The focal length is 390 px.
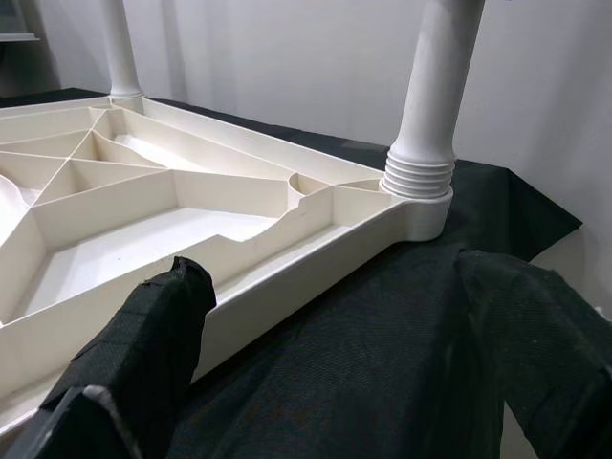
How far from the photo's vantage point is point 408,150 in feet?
0.86

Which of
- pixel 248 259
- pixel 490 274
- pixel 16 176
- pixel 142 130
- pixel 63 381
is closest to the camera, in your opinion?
pixel 63 381

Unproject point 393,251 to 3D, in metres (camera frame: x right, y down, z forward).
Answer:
(0.058, 0.016, 0.274)

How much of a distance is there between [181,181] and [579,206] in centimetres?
44.7

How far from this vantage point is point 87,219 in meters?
0.26

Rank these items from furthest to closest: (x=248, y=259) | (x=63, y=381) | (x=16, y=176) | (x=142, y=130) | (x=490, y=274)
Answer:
(x=142, y=130) → (x=16, y=176) → (x=248, y=259) → (x=490, y=274) → (x=63, y=381)

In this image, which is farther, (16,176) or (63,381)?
(16,176)

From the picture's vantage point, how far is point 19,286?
0.674 feet

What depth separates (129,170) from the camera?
0.986 ft

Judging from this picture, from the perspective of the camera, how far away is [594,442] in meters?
0.06

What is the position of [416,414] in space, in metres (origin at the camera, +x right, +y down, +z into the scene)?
(0.044, 0.076, 0.162)

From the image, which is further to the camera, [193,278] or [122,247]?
[122,247]

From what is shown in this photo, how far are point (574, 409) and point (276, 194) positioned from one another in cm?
24.5

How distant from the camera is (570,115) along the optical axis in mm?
441

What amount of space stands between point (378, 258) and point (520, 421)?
0.19m

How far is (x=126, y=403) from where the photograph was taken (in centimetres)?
6.3

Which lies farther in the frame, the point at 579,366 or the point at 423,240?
the point at 423,240

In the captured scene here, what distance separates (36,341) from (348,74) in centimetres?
52.2

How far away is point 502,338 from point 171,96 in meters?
0.83

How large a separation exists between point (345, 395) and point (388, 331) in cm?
4.7

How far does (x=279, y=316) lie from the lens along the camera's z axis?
0.19 meters

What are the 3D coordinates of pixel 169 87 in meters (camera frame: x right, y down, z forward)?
(-0.280, -0.282, 0.782)

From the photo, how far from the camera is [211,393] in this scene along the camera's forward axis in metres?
0.16
